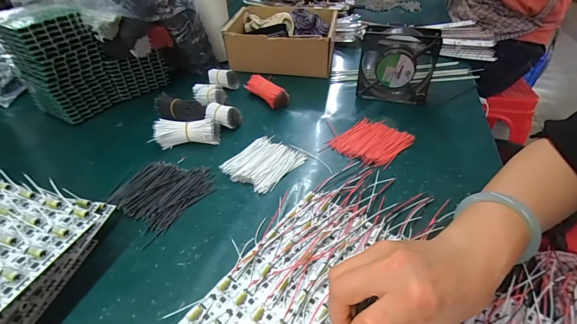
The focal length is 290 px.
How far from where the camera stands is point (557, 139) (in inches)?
12.11

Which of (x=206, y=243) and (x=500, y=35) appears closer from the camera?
(x=206, y=243)

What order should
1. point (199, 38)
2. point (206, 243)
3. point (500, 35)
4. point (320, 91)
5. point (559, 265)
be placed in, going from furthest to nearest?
1. point (500, 35)
2. point (320, 91)
3. point (199, 38)
4. point (559, 265)
5. point (206, 243)

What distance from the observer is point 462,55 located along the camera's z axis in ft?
2.11

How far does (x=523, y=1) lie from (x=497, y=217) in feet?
2.84

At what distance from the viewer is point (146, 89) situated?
1.878 ft

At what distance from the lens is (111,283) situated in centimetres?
28.8

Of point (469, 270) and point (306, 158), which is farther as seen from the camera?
point (306, 158)

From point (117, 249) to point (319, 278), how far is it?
0.22 metres

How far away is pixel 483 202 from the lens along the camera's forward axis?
276mm

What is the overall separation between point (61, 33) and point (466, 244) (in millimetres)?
576

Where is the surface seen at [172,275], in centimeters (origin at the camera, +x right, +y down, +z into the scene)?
(-11.7, 11.4, 29.6)

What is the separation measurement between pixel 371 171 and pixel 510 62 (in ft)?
2.68

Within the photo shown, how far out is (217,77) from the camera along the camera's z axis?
0.58 meters

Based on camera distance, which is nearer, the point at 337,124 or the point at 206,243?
the point at 206,243

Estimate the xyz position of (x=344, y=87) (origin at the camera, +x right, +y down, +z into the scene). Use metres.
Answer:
(0.110, -0.146, 0.579)

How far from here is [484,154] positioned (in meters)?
0.42

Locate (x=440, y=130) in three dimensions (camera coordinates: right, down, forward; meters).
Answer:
(0.248, -0.051, 0.482)

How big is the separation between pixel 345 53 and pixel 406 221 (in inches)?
19.64

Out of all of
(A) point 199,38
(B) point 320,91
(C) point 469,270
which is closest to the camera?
(C) point 469,270

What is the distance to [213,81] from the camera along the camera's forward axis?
57.9 cm

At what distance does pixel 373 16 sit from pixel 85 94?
81.9 cm

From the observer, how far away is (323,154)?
0.43 meters
